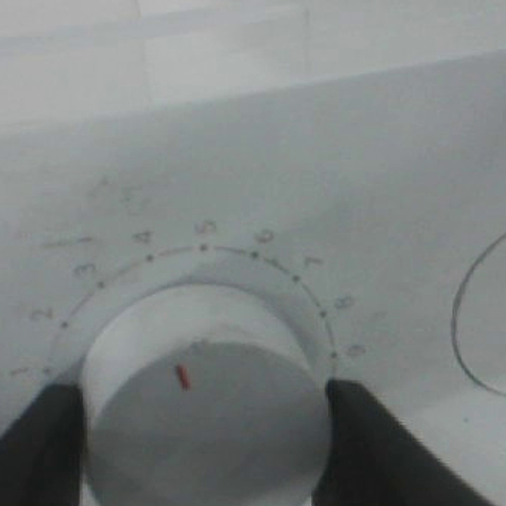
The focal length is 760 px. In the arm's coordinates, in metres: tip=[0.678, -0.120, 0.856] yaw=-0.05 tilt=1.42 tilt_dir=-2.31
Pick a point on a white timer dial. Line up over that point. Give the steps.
White timer dial: pixel (201, 416)
Where the gripper would land: (193, 438)
Error right in the image: about -0.002 m
Error up in the image: about 0.015 m
Image right, in the arm's axes = (cos(yaw), sin(yaw)) = (cos(-0.05), sin(-0.05)) = (0.999, -0.050)
Image up, in the arm's axes = (-sin(yaw), cos(yaw)) = (0.050, 0.999)
Move = error right * image right + error up * image up = -0.002 * (0.999, -0.050) + 0.015 * (0.050, 0.999) = (-0.001, 0.015) m
New position = tip + move = (0.678, -0.120) + (-0.001, 0.015) = (0.677, -0.105) m
Length of the move = sqrt((-0.001)^2 + 0.015^2) = 0.015 m
Already lined up (within 0.02 m)? 0.015 < 0.02, so yes
